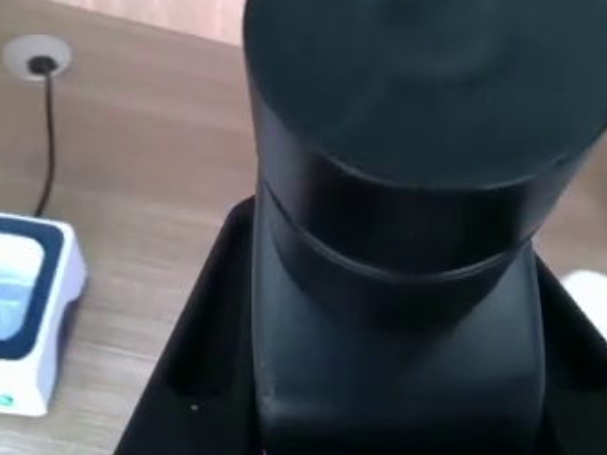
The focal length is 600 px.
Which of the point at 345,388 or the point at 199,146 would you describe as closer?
the point at 345,388

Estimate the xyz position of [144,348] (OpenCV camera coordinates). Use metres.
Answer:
(-0.117, 0.090, 0.437)

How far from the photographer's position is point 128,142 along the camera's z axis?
1.754 ft

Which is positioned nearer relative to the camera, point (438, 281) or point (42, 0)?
point (438, 281)

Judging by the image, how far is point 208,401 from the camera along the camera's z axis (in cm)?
8.1

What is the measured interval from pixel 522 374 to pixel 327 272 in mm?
30

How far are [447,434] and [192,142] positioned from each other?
504 millimetres

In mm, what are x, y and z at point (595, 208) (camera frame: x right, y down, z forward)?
(303, -20, 608)

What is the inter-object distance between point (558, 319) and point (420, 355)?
3.2cm

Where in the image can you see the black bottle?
[432,190]

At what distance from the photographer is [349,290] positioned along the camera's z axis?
64mm

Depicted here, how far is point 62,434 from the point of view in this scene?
15.45 inches

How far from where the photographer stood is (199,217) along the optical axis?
509mm

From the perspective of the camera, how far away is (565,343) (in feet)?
0.29

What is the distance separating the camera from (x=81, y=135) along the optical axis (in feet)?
1.73

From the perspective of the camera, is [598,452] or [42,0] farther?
[42,0]

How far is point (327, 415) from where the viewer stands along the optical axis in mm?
73

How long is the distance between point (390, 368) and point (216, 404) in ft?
0.08
